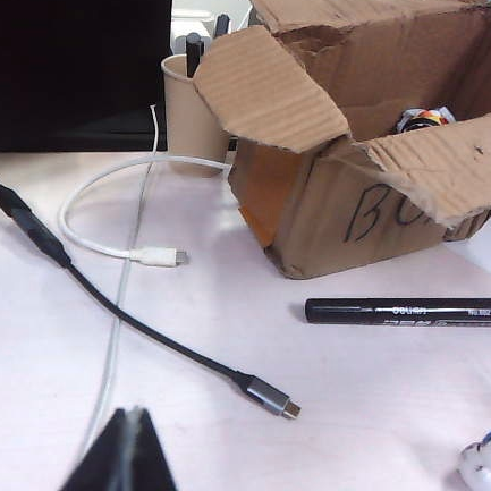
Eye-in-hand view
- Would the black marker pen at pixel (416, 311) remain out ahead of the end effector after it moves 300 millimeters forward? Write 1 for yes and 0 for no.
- 0
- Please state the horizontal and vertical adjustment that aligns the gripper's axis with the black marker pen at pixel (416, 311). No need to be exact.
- Move 151 millimeters right and 125 millimeters down.
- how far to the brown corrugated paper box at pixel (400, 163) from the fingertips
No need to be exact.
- roughly 198 millimeters
